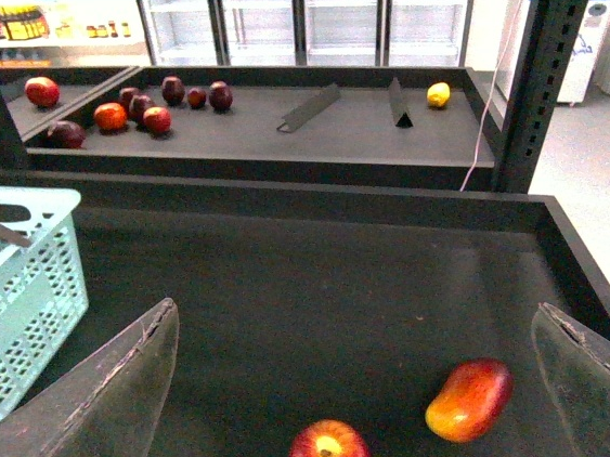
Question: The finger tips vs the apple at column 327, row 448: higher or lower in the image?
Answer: higher

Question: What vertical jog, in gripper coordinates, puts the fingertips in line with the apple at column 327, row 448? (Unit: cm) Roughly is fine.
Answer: 33 centimeters down

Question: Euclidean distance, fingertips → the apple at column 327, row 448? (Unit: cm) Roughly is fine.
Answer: 37 centimeters

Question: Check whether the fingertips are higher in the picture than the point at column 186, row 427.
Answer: yes

